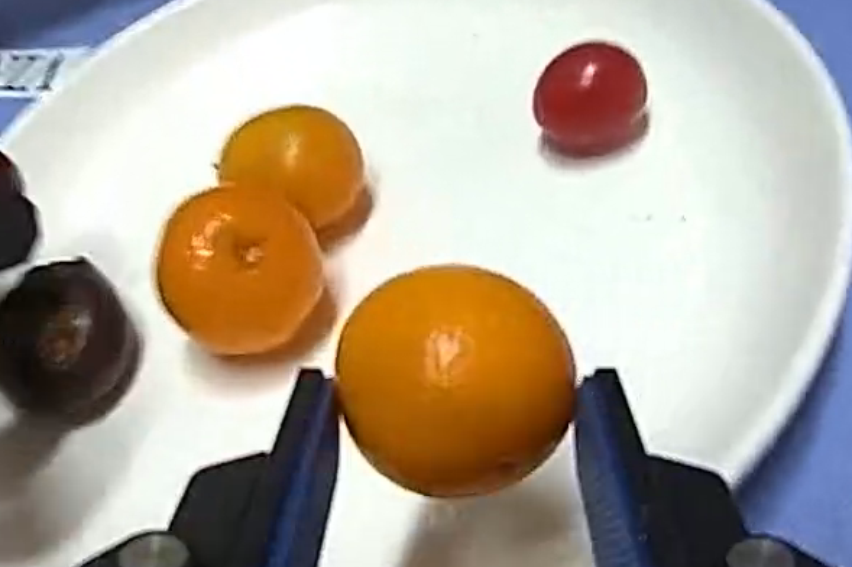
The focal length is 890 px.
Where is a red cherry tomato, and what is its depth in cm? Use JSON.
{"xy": [588, 97], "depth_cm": 23.0}
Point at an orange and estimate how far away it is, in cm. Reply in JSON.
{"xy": [457, 379], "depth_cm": 11.2}
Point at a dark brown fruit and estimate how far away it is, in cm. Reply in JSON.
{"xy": [64, 340], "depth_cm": 20.6}
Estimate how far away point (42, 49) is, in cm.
39.1
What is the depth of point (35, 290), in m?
0.216
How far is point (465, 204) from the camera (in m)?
0.242
